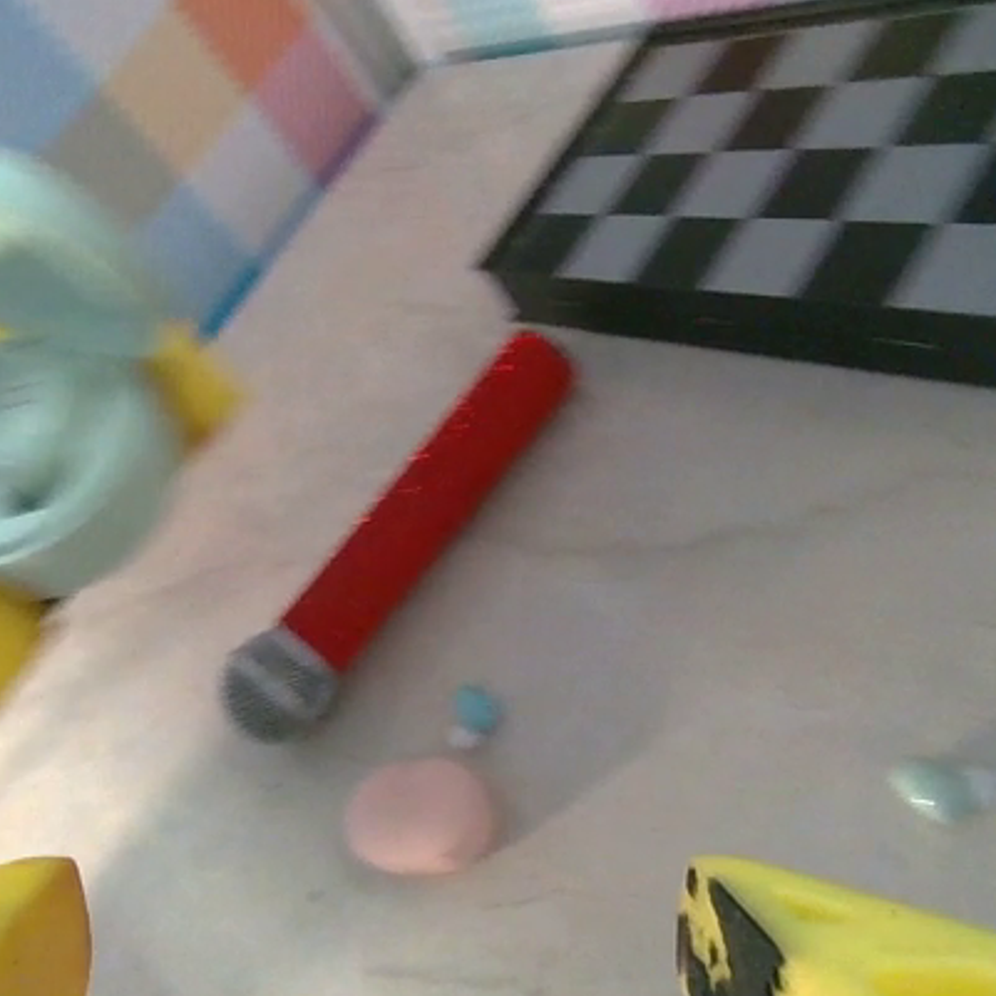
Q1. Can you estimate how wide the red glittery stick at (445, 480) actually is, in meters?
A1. 0.038 m.

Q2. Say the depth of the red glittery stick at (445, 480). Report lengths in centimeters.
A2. 45.4 cm.

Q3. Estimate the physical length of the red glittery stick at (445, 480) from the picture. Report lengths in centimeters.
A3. 18.0 cm.

